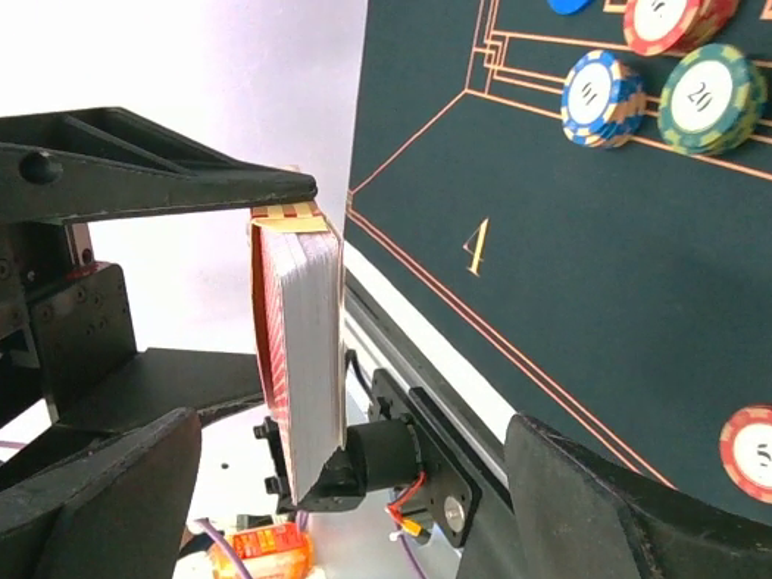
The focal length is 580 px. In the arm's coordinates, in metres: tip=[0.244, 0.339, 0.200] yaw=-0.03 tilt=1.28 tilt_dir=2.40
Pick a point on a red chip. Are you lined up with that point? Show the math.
Red chip: at (771, 448)
Spot straight below the gripper: (353, 423)
Error right in the picture ≈ -0.012 m, after correcting for the viewing angle (in raw pixels, the point is right of the landing spot)
Error up in the picture ≈ -0.037 m
Picture right, in the arm's axes = (cos(yaw), sin(yaw)) = (cos(-0.03), sin(-0.03)) = (1.000, -0.030)
Picture up, in the arm's axes = (-sin(yaw), cos(yaw)) = (0.030, 1.000)
Move = error right × picture right + error up × picture up = -0.012 × (1.000, -0.030) + (-0.037) × (0.030, 1.000) = (-0.013, -0.037) m
Target = tip + move = (0.244, 0.339) + (-0.013, -0.037) = (0.231, 0.302) m
Length of the move = √((-0.013)² + (-0.037)²) = 0.039 m
Lined up (within 0.02 m)? 0.039 ≥ 0.02, so no
